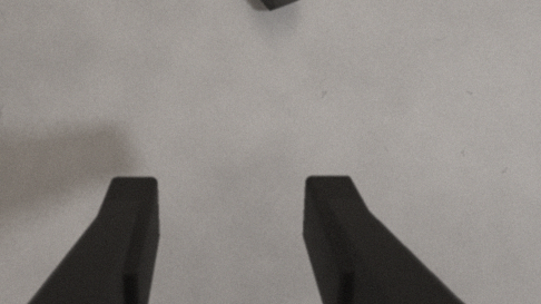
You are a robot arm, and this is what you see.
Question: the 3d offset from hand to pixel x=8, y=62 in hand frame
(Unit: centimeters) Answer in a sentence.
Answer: Reaching pixel x=8, y=62 means the fingers travel 6.4 cm to the left, 1.6 cm up and 5.7 cm forward.

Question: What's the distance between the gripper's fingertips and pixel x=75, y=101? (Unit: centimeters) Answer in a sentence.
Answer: Distance from the claw tips to pixel x=75, y=101 is estimated at 7.0 cm.

